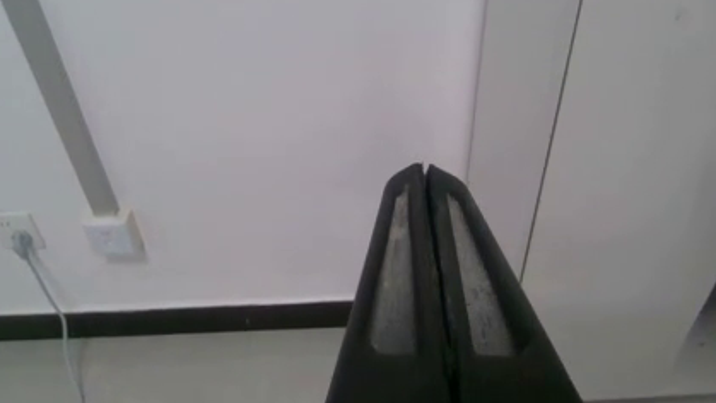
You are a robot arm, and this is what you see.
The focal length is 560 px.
1. How far would I have to move to get from the surface at (535,214) to the surface at (180,84) in a straight line? Reply in plain English.
The 3D distance between the surface at (535,214) and the surface at (180,84) comes to 0.400 meters.
2. The surface at (188,268) — depth? Reply in plain English.
The camera sees the surface at (188,268) at a depth of 0.768 meters.
3. Need depth of the surface at (180,84) from the camera. Reply in plain English.
From the viewpoint of this photo, the surface at (180,84) is 0.614 meters away.
4. Is the gap between the camera and the surface at (176,362) smaller than 0.4 meters? Answer yes or no.
No
5. I need to know which is nearer the camera, the surface at (535,214) or the surface at (12,222). Reply in plain English.
Of the surface at (535,214) and the surface at (12,222), the shallower in depth is the surface at (535,214).
6. Work out how far the surface at (221,369) is from the camera's viewpoint. Reply in plain English.
The surface at (221,369) sits 0.799 meters from the camera.
